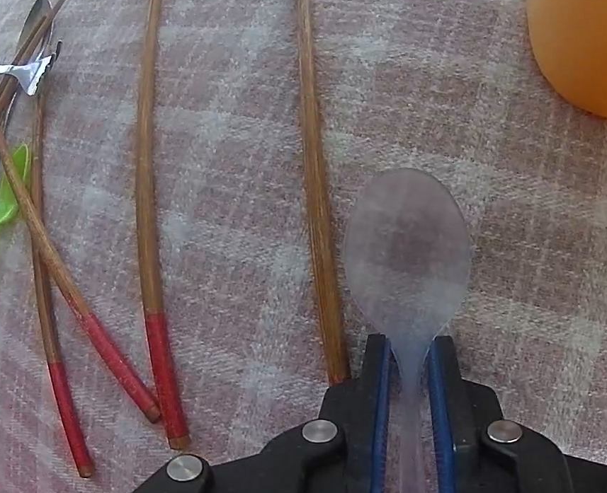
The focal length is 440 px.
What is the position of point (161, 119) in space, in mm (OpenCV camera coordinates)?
(-60, -50, 166)

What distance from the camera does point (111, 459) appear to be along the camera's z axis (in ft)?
0.490

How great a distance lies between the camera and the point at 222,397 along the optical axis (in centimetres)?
13.9

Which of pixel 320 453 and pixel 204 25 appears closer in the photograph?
pixel 320 453

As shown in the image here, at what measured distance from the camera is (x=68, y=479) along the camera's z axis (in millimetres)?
155

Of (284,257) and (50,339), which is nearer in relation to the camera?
(284,257)

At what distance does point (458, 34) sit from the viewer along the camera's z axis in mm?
137

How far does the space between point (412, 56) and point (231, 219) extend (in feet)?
0.278

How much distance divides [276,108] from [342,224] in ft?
0.165

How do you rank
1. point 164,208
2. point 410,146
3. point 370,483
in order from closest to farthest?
point 370,483
point 410,146
point 164,208

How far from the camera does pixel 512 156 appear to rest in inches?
4.90

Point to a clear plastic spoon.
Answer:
(407, 251)

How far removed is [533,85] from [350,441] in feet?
0.409

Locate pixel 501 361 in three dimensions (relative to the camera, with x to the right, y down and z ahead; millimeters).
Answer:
(57, 35, 115)

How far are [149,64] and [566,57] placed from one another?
163 mm

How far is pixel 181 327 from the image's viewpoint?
0.148 meters

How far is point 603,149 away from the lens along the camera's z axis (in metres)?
0.115

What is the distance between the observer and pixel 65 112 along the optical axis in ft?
0.617
